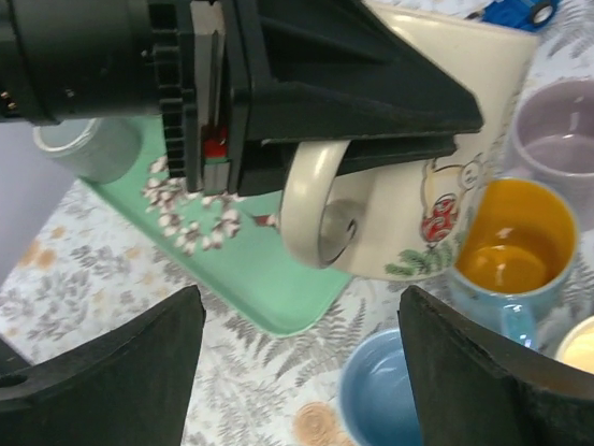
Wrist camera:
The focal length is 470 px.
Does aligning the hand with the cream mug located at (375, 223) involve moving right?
yep
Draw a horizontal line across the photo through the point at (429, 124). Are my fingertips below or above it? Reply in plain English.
In the photo, the fingertips are below the point at (429, 124).
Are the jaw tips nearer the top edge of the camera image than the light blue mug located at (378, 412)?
Yep.
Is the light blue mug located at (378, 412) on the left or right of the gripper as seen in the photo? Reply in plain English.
With respect to the fingers, the light blue mug located at (378, 412) is located on the right.
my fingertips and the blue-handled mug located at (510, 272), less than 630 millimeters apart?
yep
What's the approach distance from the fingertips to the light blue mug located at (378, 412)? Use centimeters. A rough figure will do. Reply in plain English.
For the fingertips to be even with the light blue mug located at (378, 412), the arm must advance 5 centimeters.
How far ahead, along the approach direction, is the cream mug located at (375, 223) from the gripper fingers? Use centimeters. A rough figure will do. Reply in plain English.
For the fingertips to be even with the cream mug located at (375, 223), the arm must advance 5 centimeters.
